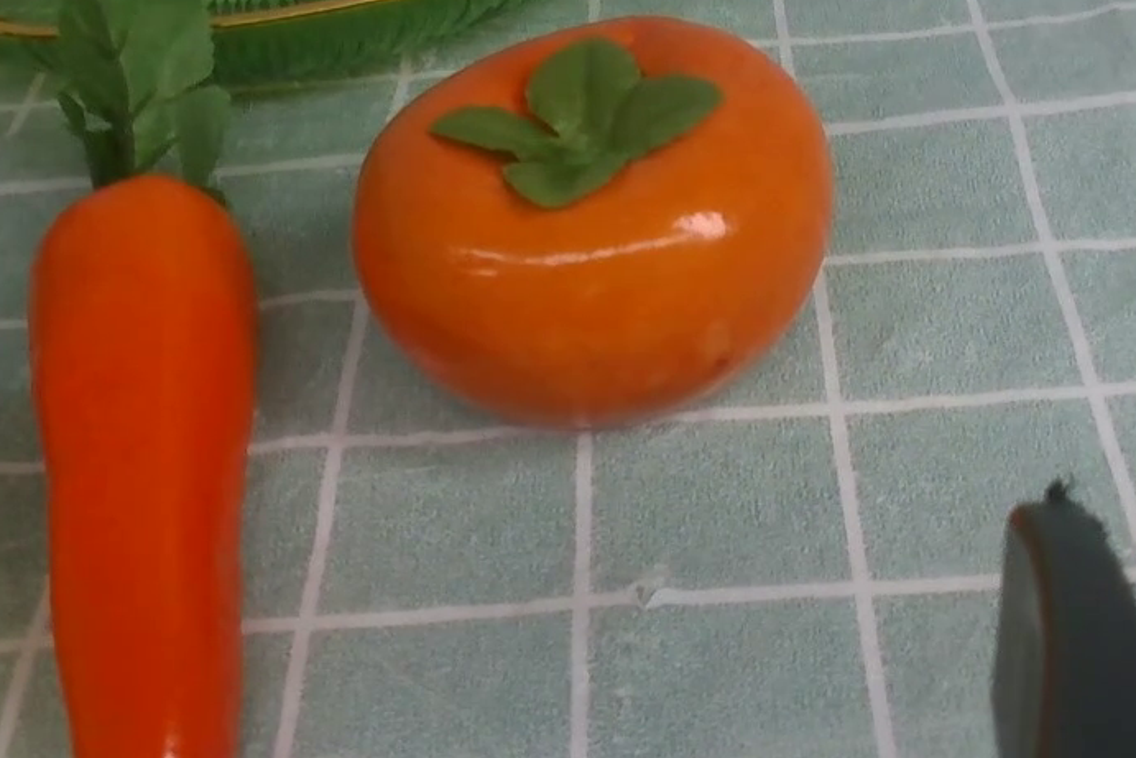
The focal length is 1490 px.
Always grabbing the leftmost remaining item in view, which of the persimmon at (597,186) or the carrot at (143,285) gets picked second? The persimmon.
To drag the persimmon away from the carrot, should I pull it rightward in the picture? Yes.
